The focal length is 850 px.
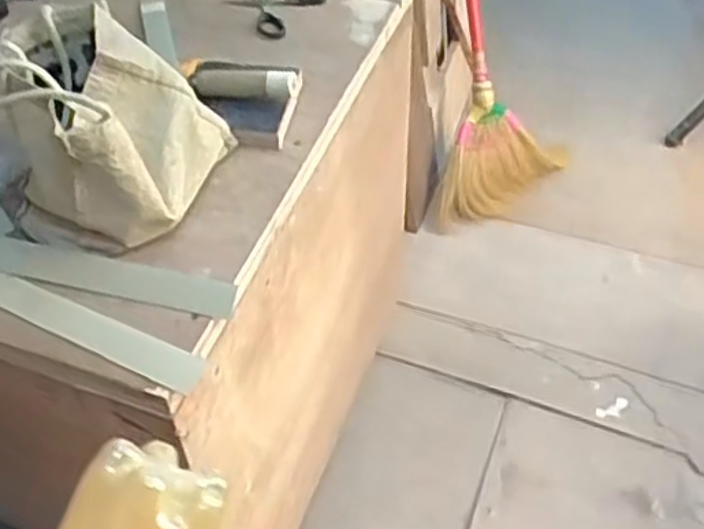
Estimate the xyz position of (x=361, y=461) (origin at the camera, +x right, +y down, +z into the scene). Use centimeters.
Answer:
(1.7, 35.7, 153.0)

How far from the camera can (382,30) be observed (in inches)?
41.52

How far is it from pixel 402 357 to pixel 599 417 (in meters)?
0.391

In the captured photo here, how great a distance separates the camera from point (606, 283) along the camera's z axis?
1.816 meters

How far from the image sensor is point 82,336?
0.752m

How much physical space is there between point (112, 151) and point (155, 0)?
439mm

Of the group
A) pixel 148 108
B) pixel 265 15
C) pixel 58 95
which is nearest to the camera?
pixel 58 95

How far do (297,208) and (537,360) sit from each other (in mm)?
940

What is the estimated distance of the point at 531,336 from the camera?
173.2 cm

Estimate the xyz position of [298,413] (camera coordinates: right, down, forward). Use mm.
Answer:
(-74, 207, 1170)

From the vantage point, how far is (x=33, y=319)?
76.7 centimetres

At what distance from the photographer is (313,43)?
40.32 inches

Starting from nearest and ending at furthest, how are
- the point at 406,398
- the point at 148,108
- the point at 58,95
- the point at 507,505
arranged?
the point at 58,95
the point at 148,108
the point at 507,505
the point at 406,398

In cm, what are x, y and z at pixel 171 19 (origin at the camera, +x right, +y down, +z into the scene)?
(-23.1, -31.3, 108.3)

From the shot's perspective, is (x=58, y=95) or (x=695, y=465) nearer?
(x=58, y=95)

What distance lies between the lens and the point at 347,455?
5.005ft

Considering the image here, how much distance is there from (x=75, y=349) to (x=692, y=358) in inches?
53.17

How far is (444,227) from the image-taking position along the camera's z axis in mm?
1925

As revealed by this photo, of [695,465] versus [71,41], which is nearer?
[71,41]

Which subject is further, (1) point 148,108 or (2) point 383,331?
(2) point 383,331

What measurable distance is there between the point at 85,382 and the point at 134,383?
5.2cm

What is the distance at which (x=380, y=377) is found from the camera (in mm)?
1622

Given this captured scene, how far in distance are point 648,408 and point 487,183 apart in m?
0.603
